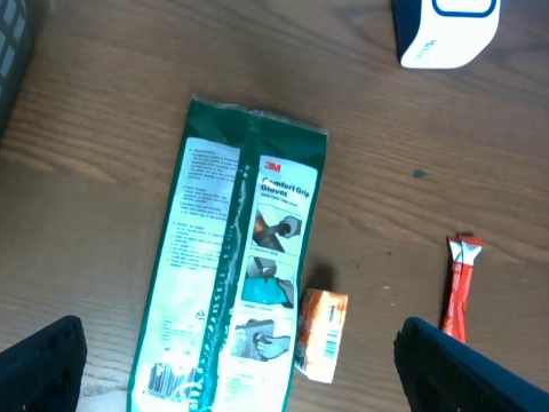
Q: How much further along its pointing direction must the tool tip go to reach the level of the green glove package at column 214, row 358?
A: About 6.0 in along the axis.
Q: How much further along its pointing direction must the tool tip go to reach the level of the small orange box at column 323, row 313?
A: About 7.0 in along the axis.
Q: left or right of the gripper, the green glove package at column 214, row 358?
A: Confirmed: left.
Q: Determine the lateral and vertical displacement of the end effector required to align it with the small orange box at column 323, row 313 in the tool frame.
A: It's 2.9 in right and 6.0 in down.
